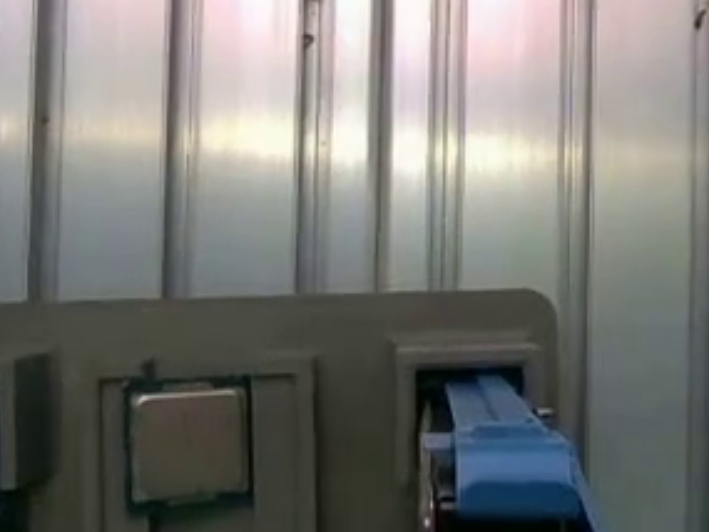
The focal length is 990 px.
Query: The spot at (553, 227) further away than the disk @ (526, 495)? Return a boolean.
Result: true
